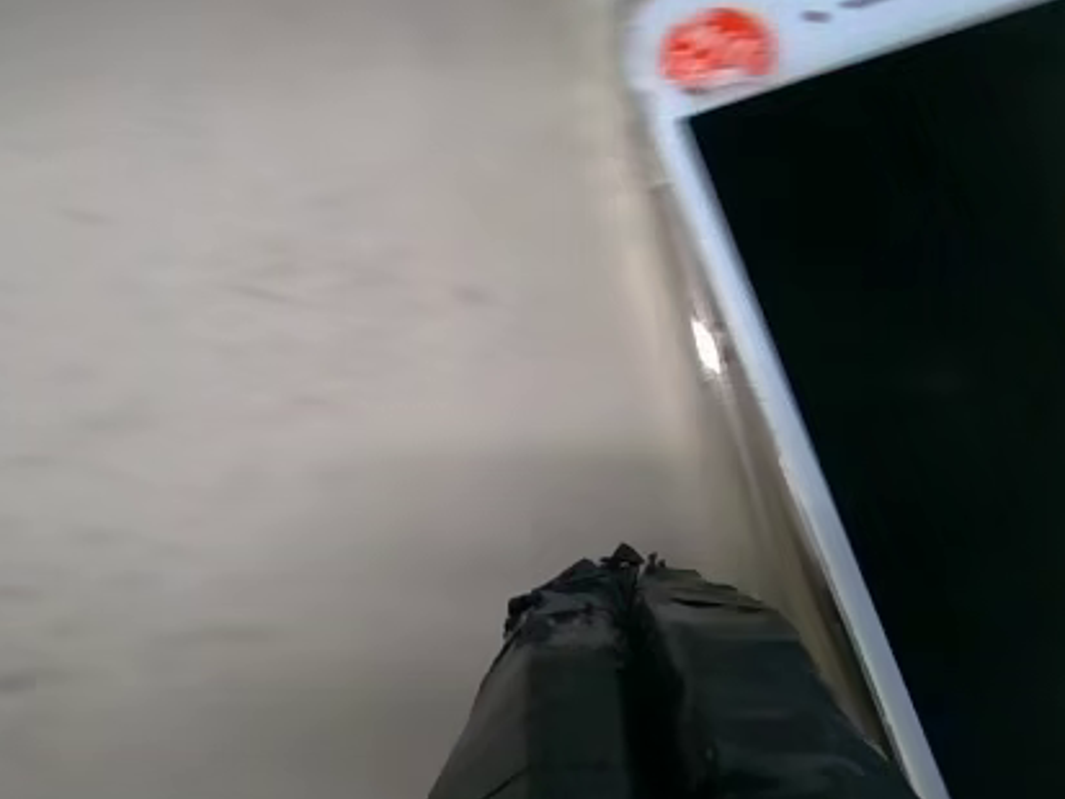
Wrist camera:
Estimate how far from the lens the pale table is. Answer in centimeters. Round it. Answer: Approximately 11 centimeters.
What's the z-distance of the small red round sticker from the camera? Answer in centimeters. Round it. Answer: Approximately 11 centimeters.
